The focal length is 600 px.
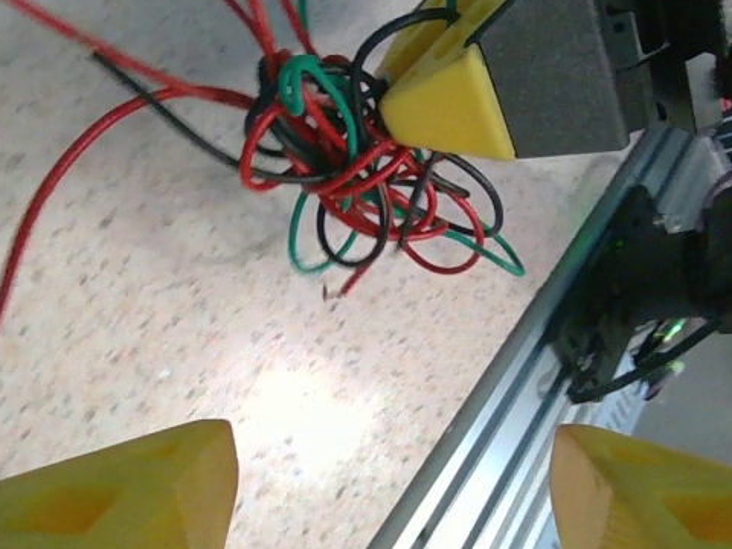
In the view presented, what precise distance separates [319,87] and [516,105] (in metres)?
0.058

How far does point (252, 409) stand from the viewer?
25.8cm

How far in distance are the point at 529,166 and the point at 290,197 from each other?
0.658 feet

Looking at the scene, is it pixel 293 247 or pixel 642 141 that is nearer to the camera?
pixel 293 247

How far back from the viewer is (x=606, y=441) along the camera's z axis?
8.2 cm

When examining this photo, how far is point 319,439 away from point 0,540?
0.722 feet

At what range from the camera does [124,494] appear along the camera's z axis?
72 millimetres

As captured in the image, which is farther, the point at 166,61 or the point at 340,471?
the point at 340,471

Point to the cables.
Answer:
(340, 163)

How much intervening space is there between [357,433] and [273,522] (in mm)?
55

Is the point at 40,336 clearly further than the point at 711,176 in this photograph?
No

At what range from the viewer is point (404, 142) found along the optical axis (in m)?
0.178

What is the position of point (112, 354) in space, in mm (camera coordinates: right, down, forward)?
(-94, 29, 225)

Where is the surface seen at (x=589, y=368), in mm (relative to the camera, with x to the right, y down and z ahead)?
(151, 63, 401)

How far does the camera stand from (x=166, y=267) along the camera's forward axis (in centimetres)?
24.1

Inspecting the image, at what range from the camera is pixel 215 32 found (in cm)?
26.6

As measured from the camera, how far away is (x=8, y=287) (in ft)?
0.670

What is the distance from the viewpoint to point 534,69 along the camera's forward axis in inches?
5.97
